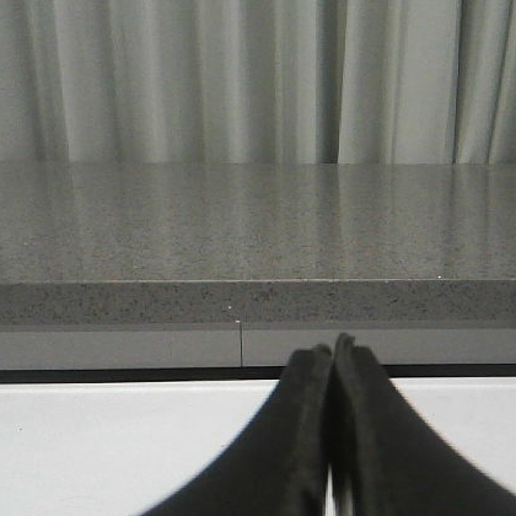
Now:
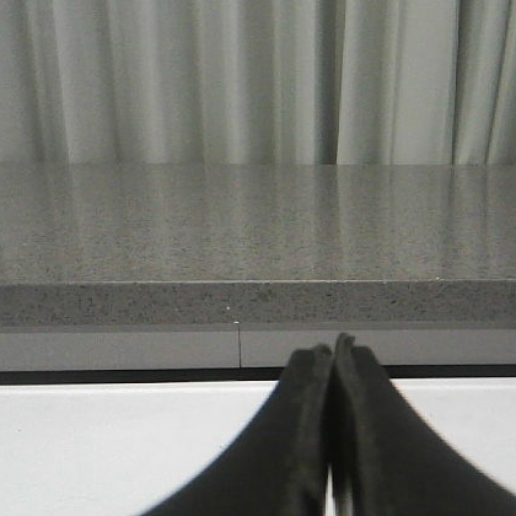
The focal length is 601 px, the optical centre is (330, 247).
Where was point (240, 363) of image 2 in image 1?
[241, 362]
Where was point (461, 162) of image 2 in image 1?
[462, 162]
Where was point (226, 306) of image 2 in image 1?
[228, 305]
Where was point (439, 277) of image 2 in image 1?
[440, 276]
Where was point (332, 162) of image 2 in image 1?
[333, 161]
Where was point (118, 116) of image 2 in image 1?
[119, 115]
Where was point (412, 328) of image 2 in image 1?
[413, 327]
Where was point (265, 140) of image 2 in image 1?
[266, 140]
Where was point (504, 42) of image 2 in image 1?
[505, 42]
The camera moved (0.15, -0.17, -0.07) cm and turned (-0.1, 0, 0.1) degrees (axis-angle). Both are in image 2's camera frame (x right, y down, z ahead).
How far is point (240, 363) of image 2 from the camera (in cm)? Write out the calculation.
Same point in image 1: (241, 362)
Lens distortion: small
With the camera's turn undone = (241, 362) rotated by (0.1, 0, -0.1) degrees = (241, 361)
Disparity in y = 361 - 363 = -2 px, too small to triangulate
Depth ~ 55.0 cm
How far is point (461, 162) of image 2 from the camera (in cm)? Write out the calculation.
Same point in image 1: (462, 162)
Lens distortion: small
With the camera's turn undone = (462, 162) rotated by (0.1, 0, -0.1) degrees = (462, 161)
Disparity in x = 462 - 461 = 1 px, too small to triangulate
Depth ~ 110.8 cm
